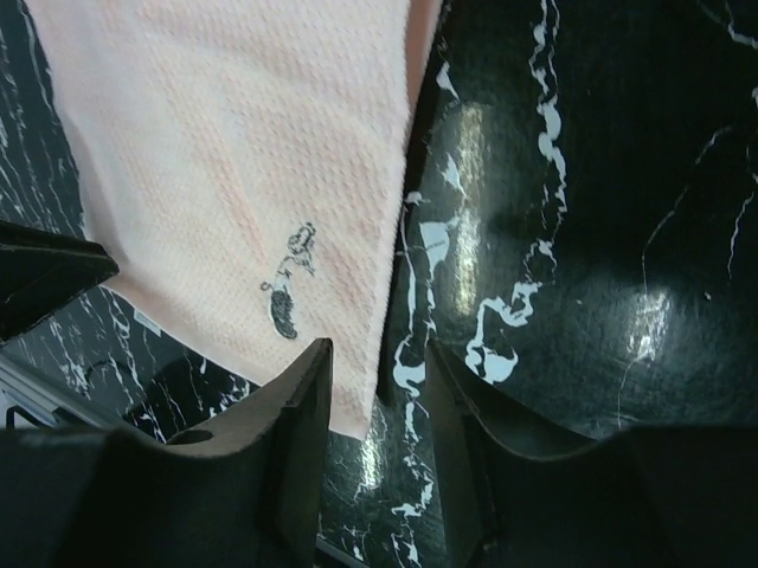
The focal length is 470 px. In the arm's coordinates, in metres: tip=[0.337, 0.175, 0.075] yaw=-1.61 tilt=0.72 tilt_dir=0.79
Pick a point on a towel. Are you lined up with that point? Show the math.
Towel: pixel (235, 127)
Spot straight below the gripper: (460, 283)
Error right in the picture ≈ -0.116 m
Error up in the picture ≈ 0.060 m
Picture right, in the arm's axes = (cos(yaw), sin(yaw)) = (cos(-1.61), sin(-1.61)) = (-0.039, -0.999)
Picture up, in the arm's axes = (-sin(yaw), cos(yaw)) = (0.999, -0.039)
Move = error right * picture right + error up * picture up = -0.116 * (-0.039, -0.999) + 0.060 * (0.999, -0.039) = (0.064, 0.114) m
Target = tip + move = (0.337, 0.175) + (0.064, 0.114) = (0.401, 0.289) m
Distance to move = sqrt(0.064^2 + 0.114^2) = 0.131 m
Lined up (within 0.02 m)? 0.131 >= 0.02, so no
